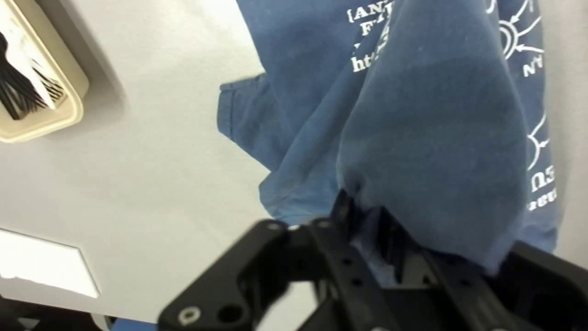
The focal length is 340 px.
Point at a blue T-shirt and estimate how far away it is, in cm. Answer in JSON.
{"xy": [419, 111], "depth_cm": 11.2}
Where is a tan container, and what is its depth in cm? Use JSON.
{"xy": [46, 121], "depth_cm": 35.7}
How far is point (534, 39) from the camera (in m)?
0.216
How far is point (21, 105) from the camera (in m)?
0.379
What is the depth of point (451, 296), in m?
0.082
